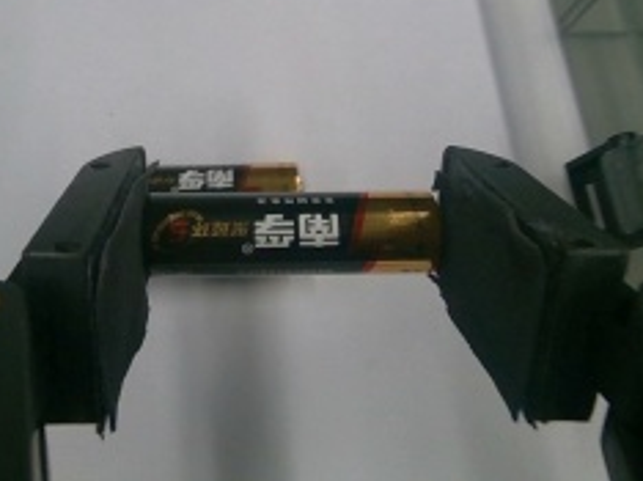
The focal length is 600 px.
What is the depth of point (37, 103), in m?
0.176
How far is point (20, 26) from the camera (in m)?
0.185
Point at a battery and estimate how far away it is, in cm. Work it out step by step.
Position in the image: (215, 232)
Opposite edges: (291, 193), (291, 270)
Size in pixels = 270 - 193 = 77 px
Physical size ~ 1.1 cm
Distance from the camera = focal length * physical size / size in pixels = 600 * 1.1 / 77 = 8.6 cm
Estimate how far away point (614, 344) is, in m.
0.065
